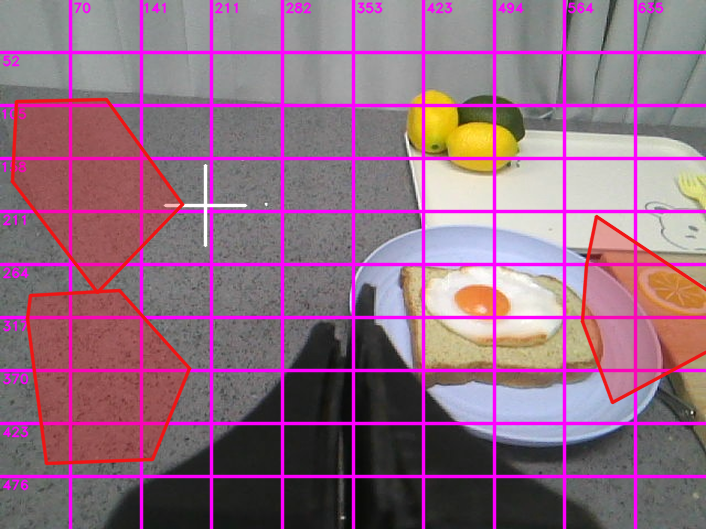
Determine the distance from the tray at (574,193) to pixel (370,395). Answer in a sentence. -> I'd say 58.6 cm.
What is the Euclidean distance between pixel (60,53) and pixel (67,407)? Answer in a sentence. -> They're about 57.4 cm apart.
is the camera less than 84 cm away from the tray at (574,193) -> yes
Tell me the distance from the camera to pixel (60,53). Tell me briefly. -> 74.0 cm or so.
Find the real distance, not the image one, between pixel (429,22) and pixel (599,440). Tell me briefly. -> ~56.0 cm
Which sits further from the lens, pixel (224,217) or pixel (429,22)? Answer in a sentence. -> The more distant is pixel (429,22).
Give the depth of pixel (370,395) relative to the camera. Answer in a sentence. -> It's roughly 9.0 cm from the lens.
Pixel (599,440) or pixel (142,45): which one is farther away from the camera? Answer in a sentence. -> Pixel (142,45) is more distant.
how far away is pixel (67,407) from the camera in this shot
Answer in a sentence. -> The depth is 34.8 cm.
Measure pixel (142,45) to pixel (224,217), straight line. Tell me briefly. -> About 34.6 cm apart.
